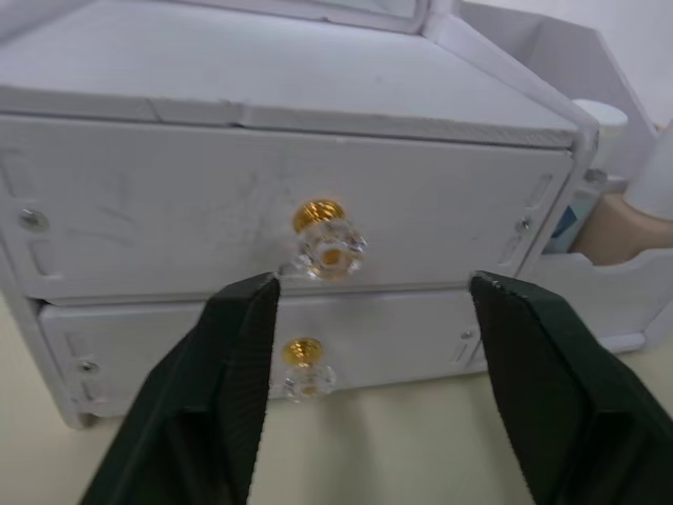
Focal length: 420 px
[request] Figure out the depth difference between pixel (621, 240) and the closer gold-and-crystal knob at (328, 249)
[reply] 3.2 in
[request] Pixel (273, 21) — depth?
[reply] 7.2 in
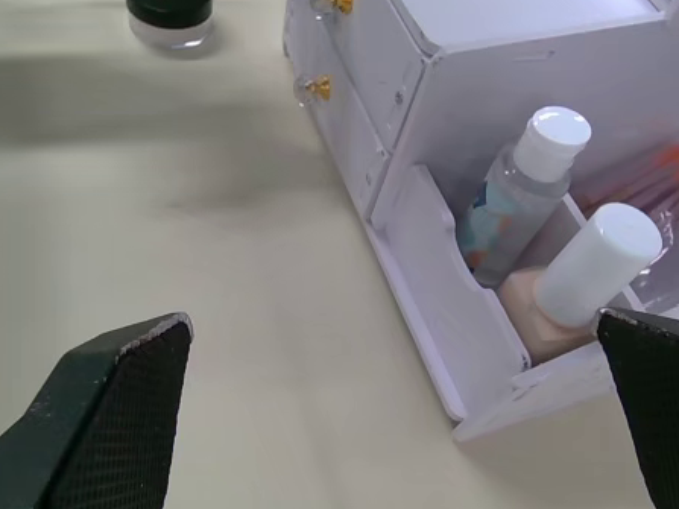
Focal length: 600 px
[request] Figure out the depth difference between the small black-lidded jar at (170, 8) and the closer pixel (666, 388)
[reply] 10.9 in
[request] Pixel (565, 94) — depth?
[reply] 10.4 in
